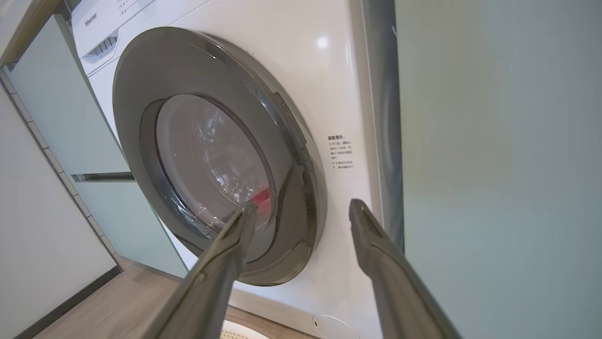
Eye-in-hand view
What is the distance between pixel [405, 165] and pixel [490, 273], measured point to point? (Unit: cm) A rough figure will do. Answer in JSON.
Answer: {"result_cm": 19}
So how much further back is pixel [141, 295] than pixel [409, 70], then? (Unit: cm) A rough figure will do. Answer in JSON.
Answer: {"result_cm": 67}
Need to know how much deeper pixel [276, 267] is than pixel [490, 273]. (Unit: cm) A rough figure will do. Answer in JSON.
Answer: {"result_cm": 13}
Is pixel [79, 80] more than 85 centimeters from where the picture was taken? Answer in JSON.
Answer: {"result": false}
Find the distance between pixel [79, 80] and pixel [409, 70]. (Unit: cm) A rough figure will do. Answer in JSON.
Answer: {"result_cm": 72}
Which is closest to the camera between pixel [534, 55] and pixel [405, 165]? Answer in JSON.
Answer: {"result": "pixel [534, 55]"}
